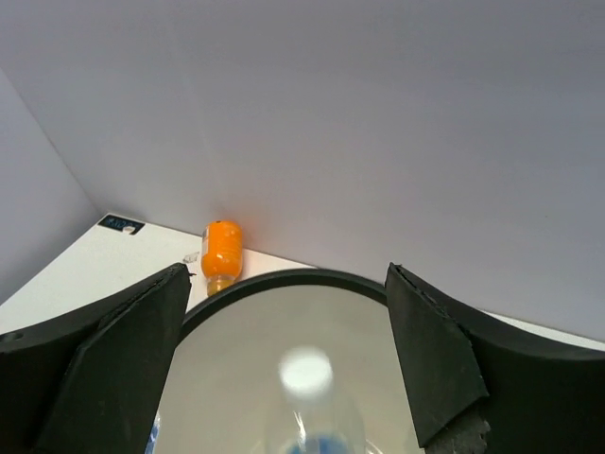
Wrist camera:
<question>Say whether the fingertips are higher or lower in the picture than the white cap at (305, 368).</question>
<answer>higher</answer>
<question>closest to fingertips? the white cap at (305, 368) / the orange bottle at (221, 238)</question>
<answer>the white cap</answer>
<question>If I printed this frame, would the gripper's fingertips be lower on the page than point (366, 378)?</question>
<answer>no</answer>
